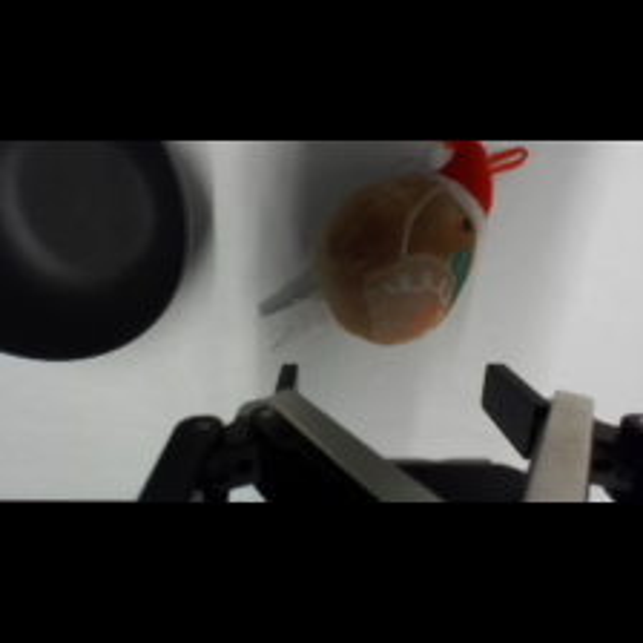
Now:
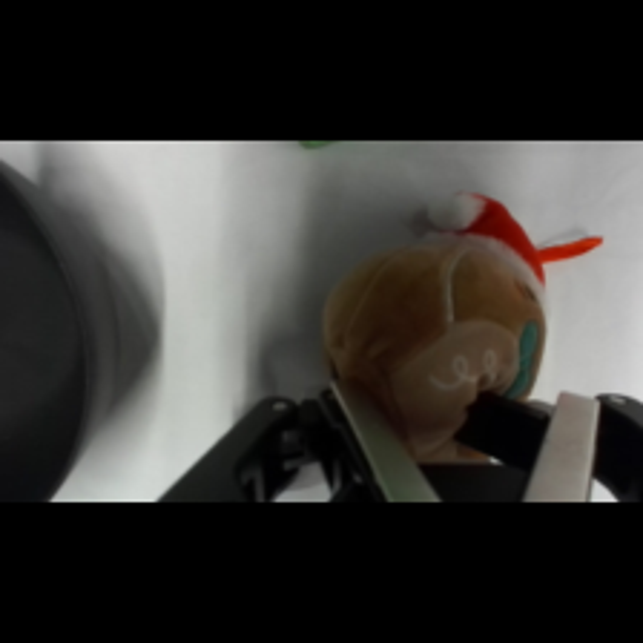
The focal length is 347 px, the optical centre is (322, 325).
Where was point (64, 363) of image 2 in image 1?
[146, 235]
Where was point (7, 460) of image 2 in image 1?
[118, 301]
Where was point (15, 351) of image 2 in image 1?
[111, 227]
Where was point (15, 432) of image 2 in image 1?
[118, 284]
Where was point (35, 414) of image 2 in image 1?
[130, 273]
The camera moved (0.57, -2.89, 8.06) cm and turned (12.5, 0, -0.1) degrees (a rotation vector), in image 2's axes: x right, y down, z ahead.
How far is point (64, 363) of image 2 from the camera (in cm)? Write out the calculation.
In image 1: (146, 235)
Lens distortion: small
With the camera's turn undone = (146, 235) rotated by (-12.5, 0, 0.1) degrees = (152, 312)
Shift in x = 152 − 64 = 88 px
Pixels from centre = 152 − 322 = -170 px
Depth = (focal length × move right − pixels from centre × move ahead) ÷ shift = (347 × 0.57 − (-170) × 8.06) ÷ 88 = (197.79 − (-1370.2)) ÷ 88 = 1567.99 ÷ 88 = 17.8 cm
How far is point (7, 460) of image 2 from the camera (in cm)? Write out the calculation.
In image 1: (118, 301)
Lens distortion: small
With the camera's turn undone = (118, 301) rotated by (-12.5, 0, 0.1) degrees = (116, 377)
Shift in x = 116 − 7 = 109 px
Pixels from centre = 116 − 322 = -206 px
Depth = (focal length × move right − pixels from centre × move ahead) ÷ shift = (347 × 0.57 − (-206) × 8.06) ÷ 109 = (197.79 − (-1660.36)) ÷ 109 = 1858.15 ÷ 109 = 17.0 cm
